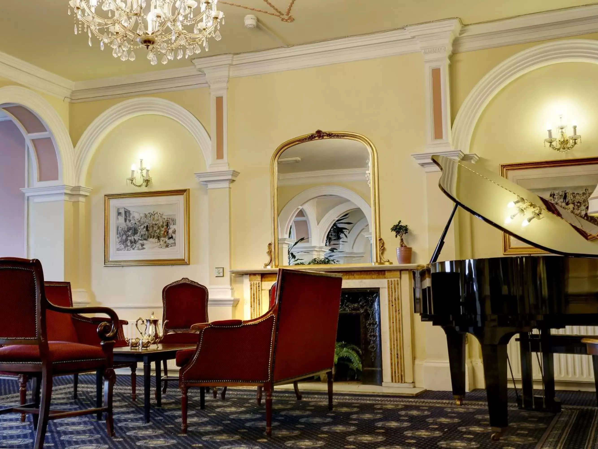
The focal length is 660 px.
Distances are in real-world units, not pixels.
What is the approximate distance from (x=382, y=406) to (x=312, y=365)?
0.80m

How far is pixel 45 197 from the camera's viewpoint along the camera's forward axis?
736cm

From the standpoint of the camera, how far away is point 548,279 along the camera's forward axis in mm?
3505

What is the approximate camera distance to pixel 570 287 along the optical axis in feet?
11.5

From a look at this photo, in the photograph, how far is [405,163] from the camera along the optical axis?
6.14m

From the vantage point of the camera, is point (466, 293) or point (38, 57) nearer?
point (466, 293)

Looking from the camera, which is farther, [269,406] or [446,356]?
[446,356]

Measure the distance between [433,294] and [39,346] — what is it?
2230mm

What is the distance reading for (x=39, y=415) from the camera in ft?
11.4

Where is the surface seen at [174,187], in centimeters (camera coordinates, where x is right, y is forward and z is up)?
(-134, 706, 40)

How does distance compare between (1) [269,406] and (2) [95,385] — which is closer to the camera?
(1) [269,406]

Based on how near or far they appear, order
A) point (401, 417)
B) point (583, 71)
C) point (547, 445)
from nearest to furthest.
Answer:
point (547, 445), point (401, 417), point (583, 71)

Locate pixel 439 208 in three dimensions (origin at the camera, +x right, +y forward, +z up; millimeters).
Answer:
(1261, 5944, 146)

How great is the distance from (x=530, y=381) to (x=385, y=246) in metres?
1.96

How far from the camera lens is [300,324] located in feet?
13.8

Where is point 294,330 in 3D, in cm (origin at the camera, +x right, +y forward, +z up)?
(-3, 414, -66)

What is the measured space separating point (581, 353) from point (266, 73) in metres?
3.97

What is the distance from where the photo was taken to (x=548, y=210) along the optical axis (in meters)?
4.39

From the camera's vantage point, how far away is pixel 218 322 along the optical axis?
157 inches

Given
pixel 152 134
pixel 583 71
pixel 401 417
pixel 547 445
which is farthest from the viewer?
pixel 152 134

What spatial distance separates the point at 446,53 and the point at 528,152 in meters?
1.15

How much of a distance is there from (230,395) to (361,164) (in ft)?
8.05

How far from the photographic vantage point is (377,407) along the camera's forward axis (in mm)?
4868
